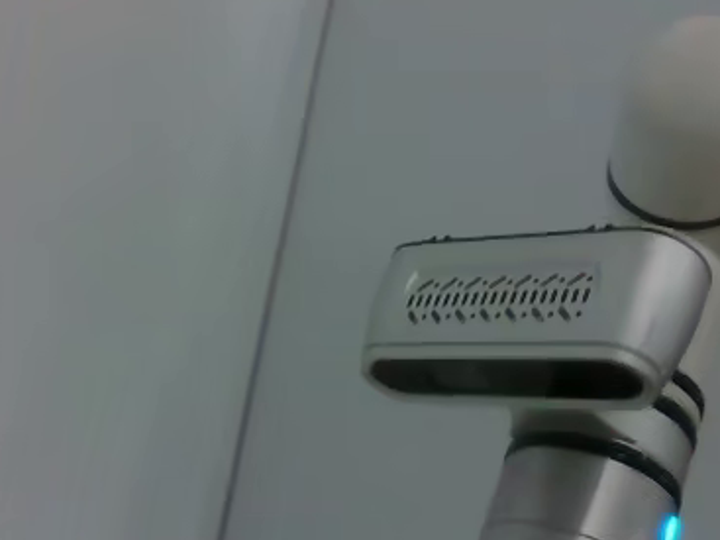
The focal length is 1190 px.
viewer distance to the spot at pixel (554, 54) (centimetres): 89.5
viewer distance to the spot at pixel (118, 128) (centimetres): 71.6
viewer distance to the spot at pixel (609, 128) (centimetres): 87.4
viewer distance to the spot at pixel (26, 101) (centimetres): 63.1
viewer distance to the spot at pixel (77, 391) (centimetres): 71.3
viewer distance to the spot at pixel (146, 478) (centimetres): 80.8
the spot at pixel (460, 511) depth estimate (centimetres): 86.5
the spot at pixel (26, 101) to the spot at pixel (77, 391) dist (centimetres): 18.3
